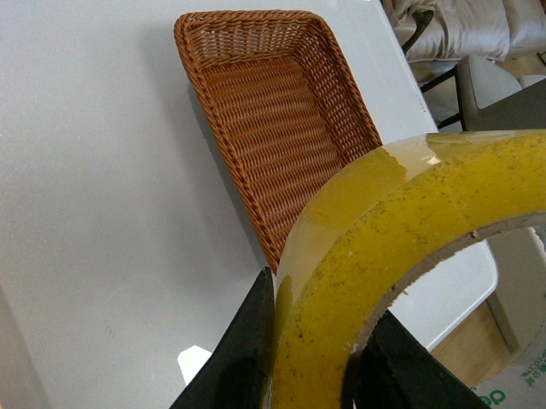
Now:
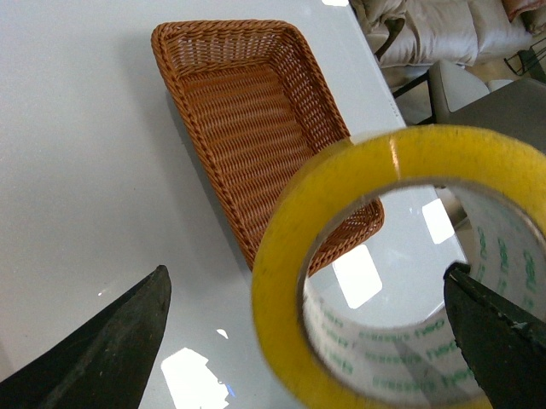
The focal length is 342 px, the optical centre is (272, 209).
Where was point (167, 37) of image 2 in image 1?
[190, 27]
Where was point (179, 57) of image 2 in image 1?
[202, 49]
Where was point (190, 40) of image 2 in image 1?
[213, 31]
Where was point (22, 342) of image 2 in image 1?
[40, 336]
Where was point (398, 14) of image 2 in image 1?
[427, 5]
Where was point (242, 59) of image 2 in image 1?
[266, 51]
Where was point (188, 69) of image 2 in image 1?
[211, 61]
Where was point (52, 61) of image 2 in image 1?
[75, 52]
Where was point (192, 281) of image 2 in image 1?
[210, 279]
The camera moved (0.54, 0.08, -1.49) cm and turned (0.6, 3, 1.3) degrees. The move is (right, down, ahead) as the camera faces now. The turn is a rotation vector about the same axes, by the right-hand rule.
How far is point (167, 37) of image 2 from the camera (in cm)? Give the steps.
Same point in image 1: (190, 27)
Lens distortion: small
With the camera's turn undone = (190, 27) rotated by (-0.6, -3, -1.3) degrees = (167, 31)
Parallax in y = 31 - 37 = -6 px, too small to triangulate
Estimated depth ≈ 40.6 cm
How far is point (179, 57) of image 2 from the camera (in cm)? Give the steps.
Same point in image 1: (202, 49)
Lens distortion: small
With the camera's turn undone = (202, 49) rotated by (-0.6, -3, -1.3) degrees = (180, 53)
Parallax in y = 53 - 57 = -4 px, too small to triangulate
Estimated depth ≈ 43.9 cm
